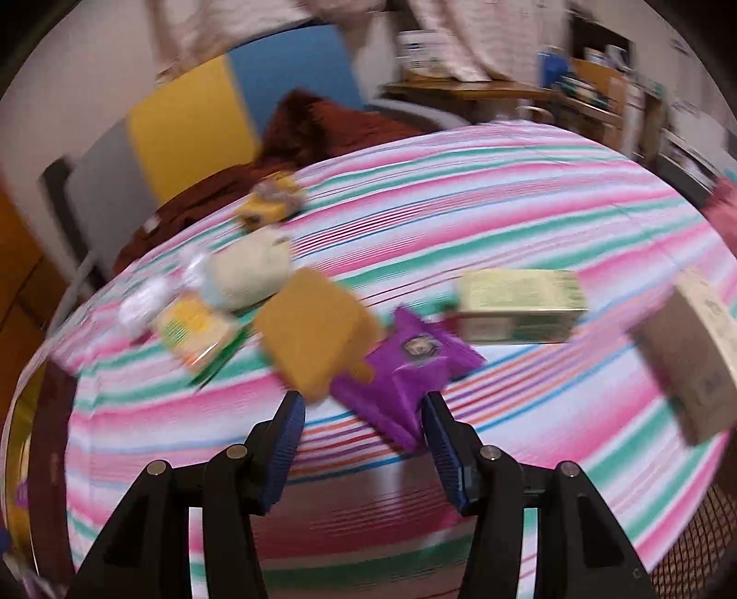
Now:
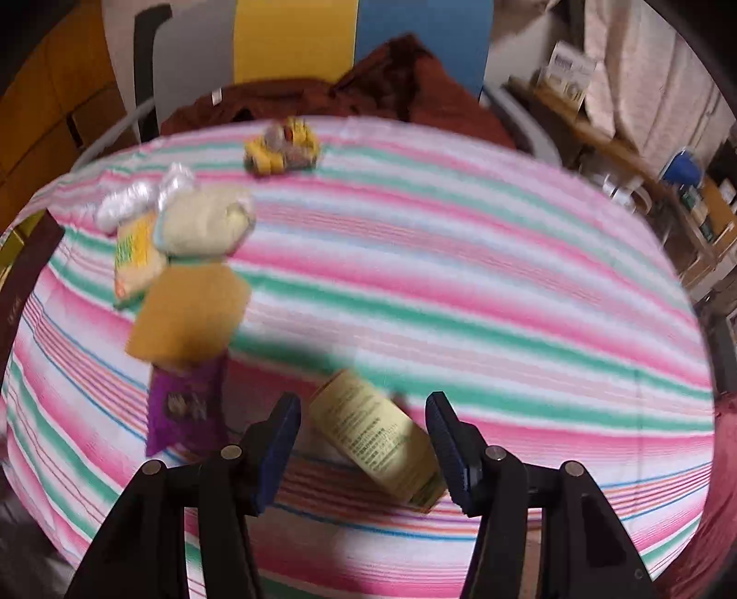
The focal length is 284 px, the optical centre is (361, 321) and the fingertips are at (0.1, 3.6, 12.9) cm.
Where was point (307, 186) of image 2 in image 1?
[314, 217]
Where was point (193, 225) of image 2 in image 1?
[246, 267]
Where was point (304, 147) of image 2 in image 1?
[295, 190]
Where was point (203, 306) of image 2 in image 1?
[333, 310]
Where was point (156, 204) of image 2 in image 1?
[184, 284]
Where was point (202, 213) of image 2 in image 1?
[252, 254]
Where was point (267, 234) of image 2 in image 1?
[312, 259]
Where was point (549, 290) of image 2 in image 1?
[529, 195]
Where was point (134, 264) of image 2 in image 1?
[195, 335]
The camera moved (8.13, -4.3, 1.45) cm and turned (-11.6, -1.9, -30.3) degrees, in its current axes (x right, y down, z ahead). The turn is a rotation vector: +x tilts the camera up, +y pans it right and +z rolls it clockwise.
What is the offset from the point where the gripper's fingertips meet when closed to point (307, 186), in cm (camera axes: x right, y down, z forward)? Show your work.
In image 1: (314, 217)
Lens distortion: small
Without the rotation = (314, 217) rotated by (11.6, 1.9, 30.3) degrees = (400, 140)
Disparity in x = 400 - 307 = 93 px
Pixels from centre = 400 - 361 = 39 px
Depth = (focal length * move right - pixels from centre * move ahead) / disparity = (284 * 8.13 - 39 * 1.45) / 93 = (2308.92 - 56.55) / 93 = 2252.37 / 93 = 24.2 cm
Right of the camera: about -5.1 cm
Down from the camera: about -12.8 cm
Offset = (right, down, depth) - fingertips = (-5.1, -12.8, 24.2) - (0.1, 3.6, 12.9) = (-5.2, -16.4, 11.3) cm
If I closed now, would that point be between the fingertips? no
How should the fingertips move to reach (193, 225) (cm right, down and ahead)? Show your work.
In image 1: (246, 267)
Lens distortion: too large to triangulate
Depth by eye: about 16.4 cm
Right of the camera: about -11.8 cm
Down from the camera: about -6.8 cm
Offset = (right, down, depth) - fingertips = (-11.8, -6.8, 16.4) - (0.1, 3.6, 12.9) = (-11.9, -10.4, 3.5) cm
If I closed now, would that point be between the fingertips? no
